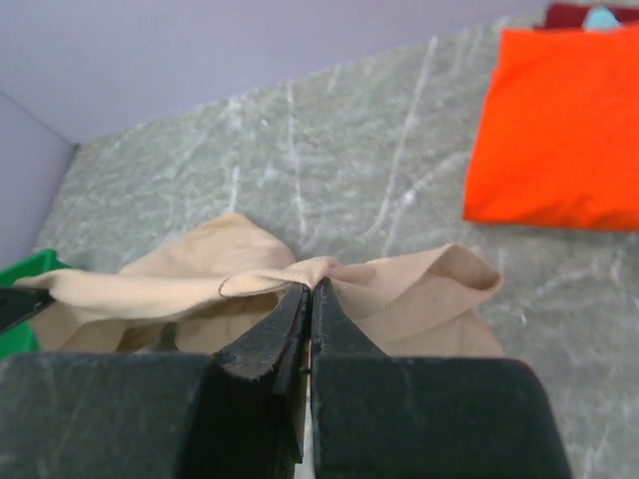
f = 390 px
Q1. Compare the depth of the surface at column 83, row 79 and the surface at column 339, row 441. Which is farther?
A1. the surface at column 83, row 79

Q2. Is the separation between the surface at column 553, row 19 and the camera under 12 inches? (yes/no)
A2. no

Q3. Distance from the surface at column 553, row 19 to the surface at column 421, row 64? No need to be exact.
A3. 7 inches

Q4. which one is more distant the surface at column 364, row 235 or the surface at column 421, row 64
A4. the surface at column 421, row 64

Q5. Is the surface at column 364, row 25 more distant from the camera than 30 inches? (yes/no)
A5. no

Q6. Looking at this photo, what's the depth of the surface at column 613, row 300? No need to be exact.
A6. 13 inches

